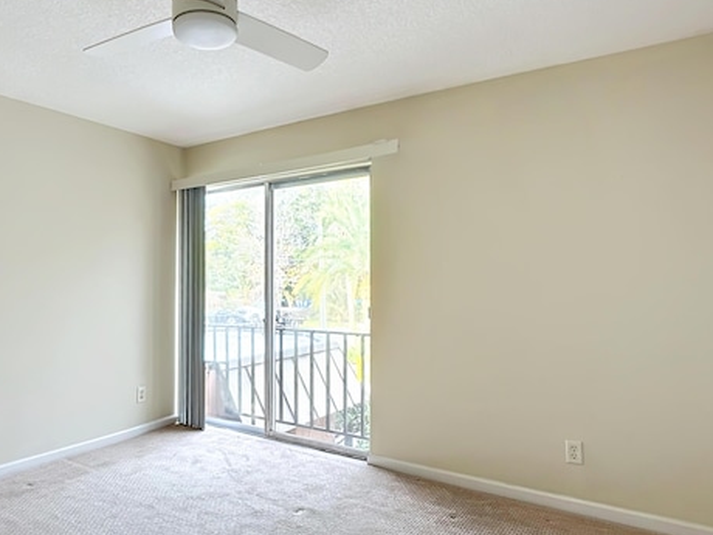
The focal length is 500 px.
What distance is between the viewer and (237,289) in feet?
13.3

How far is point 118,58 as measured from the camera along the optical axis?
2.48 metres

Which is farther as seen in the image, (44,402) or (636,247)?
(44,402)

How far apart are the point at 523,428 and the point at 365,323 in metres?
1.25

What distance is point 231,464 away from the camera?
3.16 metres

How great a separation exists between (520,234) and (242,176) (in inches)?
82.6

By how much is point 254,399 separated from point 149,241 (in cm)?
156

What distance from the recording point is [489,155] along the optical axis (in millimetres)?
2880

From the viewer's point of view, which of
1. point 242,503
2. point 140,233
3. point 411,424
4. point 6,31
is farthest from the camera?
point 140,233

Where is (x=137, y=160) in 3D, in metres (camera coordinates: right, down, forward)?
(-1.74, -0.84, 3.83)

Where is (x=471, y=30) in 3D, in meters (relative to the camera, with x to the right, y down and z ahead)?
(0.52, -1.08, 2.32)

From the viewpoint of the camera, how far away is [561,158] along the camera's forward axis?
2687 millimetres

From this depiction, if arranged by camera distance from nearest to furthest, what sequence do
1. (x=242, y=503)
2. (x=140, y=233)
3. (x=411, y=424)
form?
(x=242, y=503), (x=411, y=424), (x=140, y=233)

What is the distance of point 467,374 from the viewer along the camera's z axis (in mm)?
2917

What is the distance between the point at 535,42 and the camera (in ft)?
8.04

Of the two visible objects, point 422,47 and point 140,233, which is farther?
point 140,233

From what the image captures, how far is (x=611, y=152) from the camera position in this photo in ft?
8.43

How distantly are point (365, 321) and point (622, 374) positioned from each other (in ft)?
5.29

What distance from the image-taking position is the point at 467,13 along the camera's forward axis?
7.12 ft

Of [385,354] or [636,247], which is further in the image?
[385,354]

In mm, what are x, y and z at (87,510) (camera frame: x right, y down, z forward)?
(-1402, 1266, 2482)

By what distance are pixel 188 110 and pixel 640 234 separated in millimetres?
2796

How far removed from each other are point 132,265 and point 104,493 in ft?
5.63
